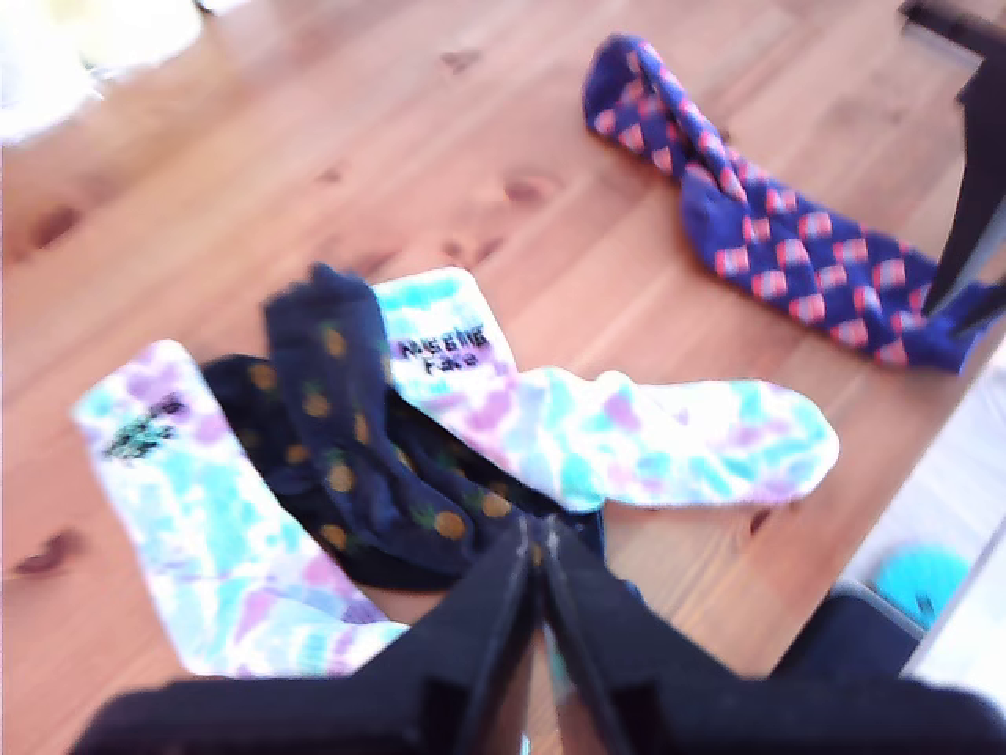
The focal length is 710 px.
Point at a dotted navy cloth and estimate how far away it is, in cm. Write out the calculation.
Position in the image: (846, 279)
Opposite edges: (585, 89), (963, 361)
Apparent size = sqrt((963 - 585)**2 + (361 - 89)**2) = 466 px
Actual size ~ 30.0 cm
Depth = focal length * actual size / apparent size = 710 * 30.0 / 466 = 45.7 cm
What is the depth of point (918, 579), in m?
1.068
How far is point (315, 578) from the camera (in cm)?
35.1
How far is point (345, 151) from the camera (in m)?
0.517
